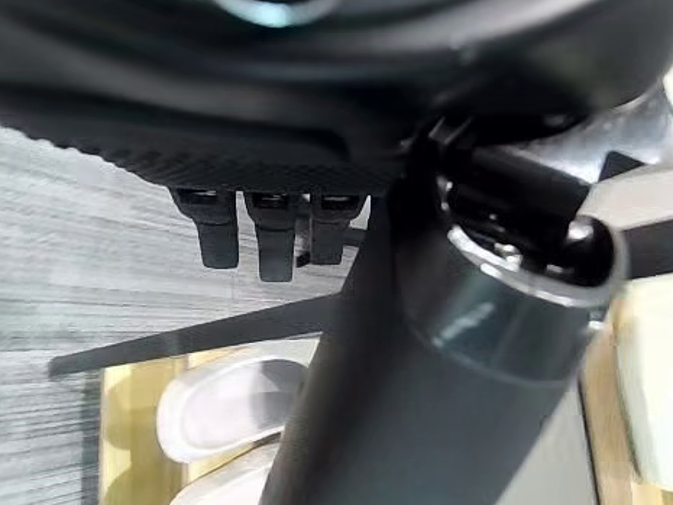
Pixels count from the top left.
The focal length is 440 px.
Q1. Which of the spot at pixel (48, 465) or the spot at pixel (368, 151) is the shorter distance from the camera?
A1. The spot at pixel (368, 151).

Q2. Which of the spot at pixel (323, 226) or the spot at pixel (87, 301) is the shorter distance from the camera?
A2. The spot at pixel (323, 226).

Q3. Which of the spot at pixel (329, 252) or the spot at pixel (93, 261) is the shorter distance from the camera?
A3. The spot at pixel (329, 252).

